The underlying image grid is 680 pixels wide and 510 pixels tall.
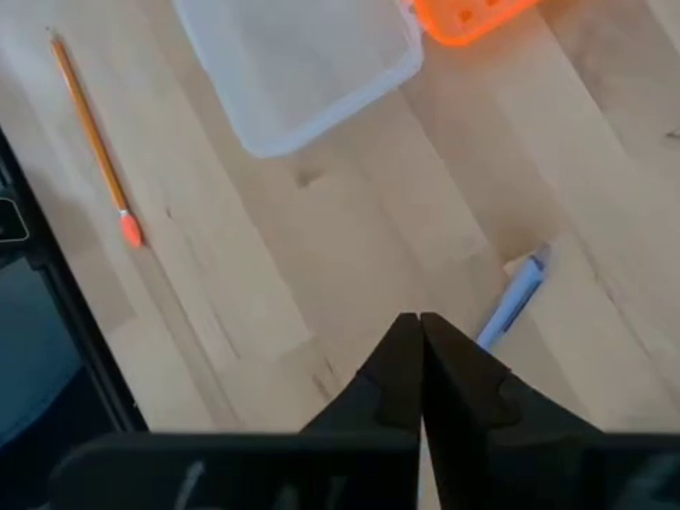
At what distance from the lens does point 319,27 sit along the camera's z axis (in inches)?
12.34

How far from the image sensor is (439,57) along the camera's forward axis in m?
0.284

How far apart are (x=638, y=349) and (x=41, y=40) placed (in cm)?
53.0

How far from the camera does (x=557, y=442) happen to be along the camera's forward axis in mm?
40

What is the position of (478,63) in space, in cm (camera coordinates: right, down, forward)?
(8.5, -11.8, 27.6)

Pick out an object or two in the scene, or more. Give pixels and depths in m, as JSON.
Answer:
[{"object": "grey pen", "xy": [513, 299], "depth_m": 0.277}]

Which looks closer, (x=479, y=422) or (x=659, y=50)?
(x=479, y=422)

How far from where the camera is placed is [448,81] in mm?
284

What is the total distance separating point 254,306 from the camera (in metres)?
0.359

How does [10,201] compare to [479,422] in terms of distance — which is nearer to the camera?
[479,422]

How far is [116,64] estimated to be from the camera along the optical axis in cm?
39.3

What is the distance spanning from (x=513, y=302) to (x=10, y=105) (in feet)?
1.574

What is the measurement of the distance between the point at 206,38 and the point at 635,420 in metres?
0.392

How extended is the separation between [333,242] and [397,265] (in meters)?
0.049

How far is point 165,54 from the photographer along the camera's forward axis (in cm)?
37.2

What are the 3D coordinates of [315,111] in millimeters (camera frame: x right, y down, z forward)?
(-16, -99, 320)

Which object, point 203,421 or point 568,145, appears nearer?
point 568,145

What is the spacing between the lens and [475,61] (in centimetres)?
27.6
